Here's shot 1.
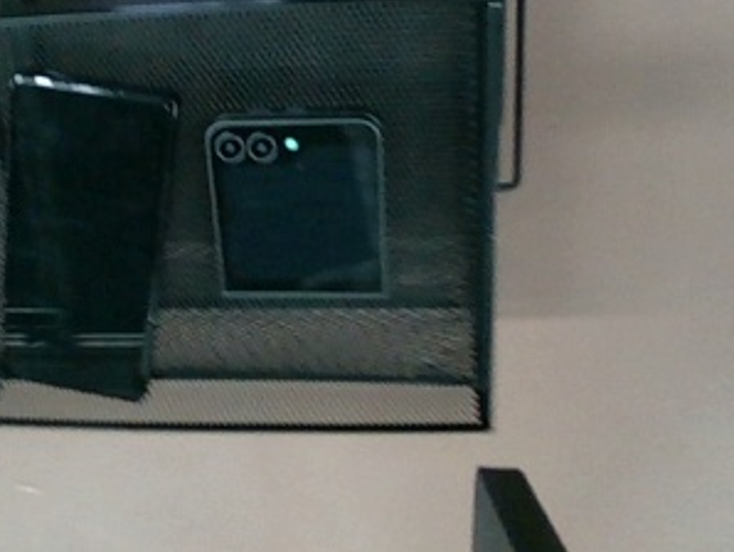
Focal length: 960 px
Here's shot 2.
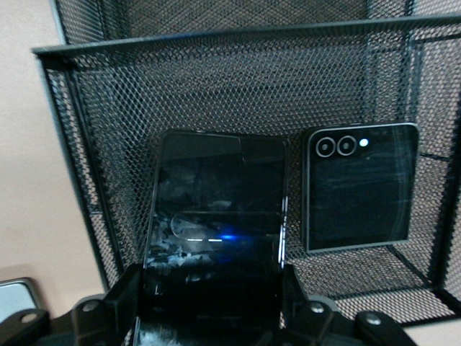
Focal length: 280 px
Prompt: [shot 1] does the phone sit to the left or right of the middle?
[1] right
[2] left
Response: [2] left

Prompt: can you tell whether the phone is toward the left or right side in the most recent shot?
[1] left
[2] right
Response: [2] right

